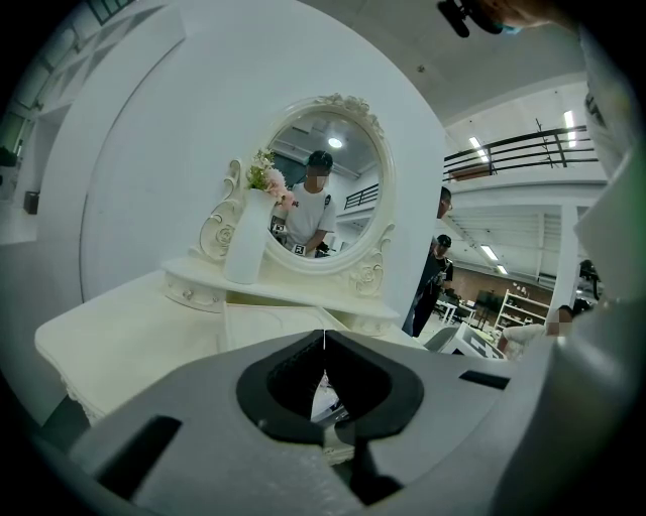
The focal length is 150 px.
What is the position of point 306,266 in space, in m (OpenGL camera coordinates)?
(-0.055, -0.035, -0.494)

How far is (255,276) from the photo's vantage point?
1.260 ft

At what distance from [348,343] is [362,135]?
0.708 m

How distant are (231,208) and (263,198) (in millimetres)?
129

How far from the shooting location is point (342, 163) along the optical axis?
542 mm

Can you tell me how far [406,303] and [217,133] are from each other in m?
1.060

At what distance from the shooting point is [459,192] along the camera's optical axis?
215.3 cm

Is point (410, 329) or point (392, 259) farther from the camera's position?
point (410, 329)

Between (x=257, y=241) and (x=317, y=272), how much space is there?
0.222m

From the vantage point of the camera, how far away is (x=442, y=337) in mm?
667

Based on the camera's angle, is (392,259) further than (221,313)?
Yes

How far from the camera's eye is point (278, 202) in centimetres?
39.2

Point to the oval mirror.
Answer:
[324,181]

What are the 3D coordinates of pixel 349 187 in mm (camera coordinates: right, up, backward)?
(105, 270, -567)

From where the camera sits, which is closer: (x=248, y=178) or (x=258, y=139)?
(x=248, y=178)

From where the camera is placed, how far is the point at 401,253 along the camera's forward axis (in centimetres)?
63.9

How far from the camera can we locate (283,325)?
27.7cm

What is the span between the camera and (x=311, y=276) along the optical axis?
0.503 m
